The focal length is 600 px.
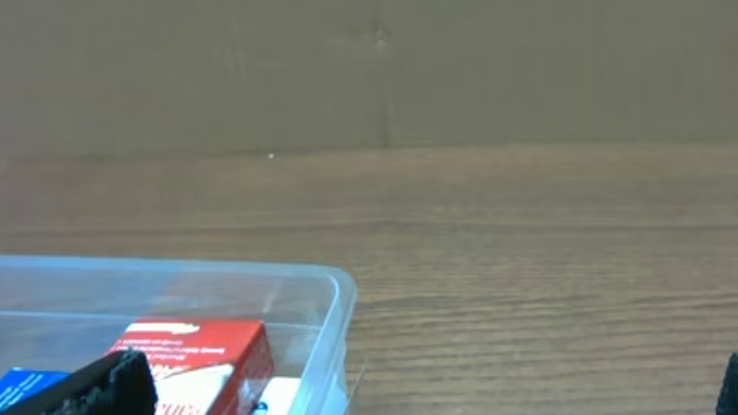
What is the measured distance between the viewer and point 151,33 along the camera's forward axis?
2.057ft

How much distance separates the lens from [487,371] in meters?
0.349

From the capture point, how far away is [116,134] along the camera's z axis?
698 millimetres

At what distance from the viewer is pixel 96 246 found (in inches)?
20.93

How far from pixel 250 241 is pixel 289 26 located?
0.227 metres

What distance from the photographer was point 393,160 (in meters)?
0.620

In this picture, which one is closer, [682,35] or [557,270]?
[557,270]

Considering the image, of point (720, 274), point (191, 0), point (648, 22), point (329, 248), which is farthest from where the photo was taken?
point (191, 0)

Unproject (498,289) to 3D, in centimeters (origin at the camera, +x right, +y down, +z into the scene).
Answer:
(9.1, 5.7, 41.5)

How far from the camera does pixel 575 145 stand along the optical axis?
60.2 centimetres

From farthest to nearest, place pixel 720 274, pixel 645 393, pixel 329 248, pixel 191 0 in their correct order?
pixel 191 0 → pixel 329 248 → pixel 720 274 → pixel 645 393

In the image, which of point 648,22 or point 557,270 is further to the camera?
point 648,22

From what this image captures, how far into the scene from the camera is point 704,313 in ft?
1.195

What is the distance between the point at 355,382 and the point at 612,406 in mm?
144

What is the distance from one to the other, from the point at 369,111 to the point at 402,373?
1.111 ft

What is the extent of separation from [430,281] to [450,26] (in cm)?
27.0

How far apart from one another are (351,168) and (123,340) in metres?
0.349

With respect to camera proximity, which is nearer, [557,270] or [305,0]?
[557,270]

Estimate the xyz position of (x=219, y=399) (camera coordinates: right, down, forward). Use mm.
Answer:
(-61, 80, 261)

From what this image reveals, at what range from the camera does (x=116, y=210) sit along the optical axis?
592 millimetres

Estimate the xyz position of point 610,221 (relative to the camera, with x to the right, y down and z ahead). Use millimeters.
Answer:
(198, 12, 471)

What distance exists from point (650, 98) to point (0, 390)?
0.566 m

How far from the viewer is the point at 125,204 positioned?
59.8cm
